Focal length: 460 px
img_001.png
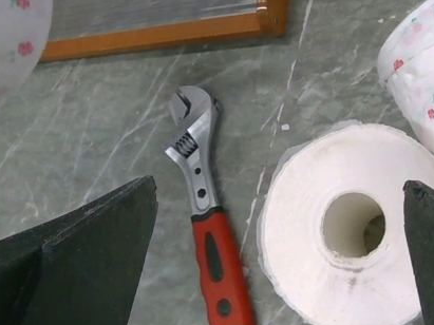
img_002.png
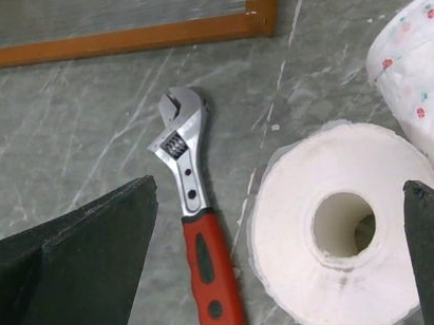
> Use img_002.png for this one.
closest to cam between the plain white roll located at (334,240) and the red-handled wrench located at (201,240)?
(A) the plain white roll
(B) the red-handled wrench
A
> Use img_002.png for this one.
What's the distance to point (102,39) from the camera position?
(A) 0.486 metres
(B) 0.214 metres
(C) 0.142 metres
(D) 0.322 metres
A
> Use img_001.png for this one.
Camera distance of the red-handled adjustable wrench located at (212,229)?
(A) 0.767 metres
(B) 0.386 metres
B
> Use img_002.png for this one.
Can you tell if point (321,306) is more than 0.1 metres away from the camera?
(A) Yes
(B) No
A
